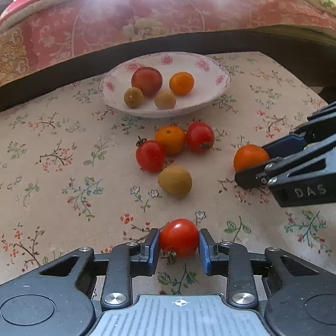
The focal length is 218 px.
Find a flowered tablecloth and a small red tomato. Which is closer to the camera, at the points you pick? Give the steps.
Flowered tablecloth: pixel (36, 168), depth ≈ 21.9 cm
Small red tomato: pixel (178, 237), depth ≈ 13.6 cm
Depths: 13.6 < 21.9
Closer to the camera: small red tomato
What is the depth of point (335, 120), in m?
0.133
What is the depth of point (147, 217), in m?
0.183
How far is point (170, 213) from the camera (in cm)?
18.5
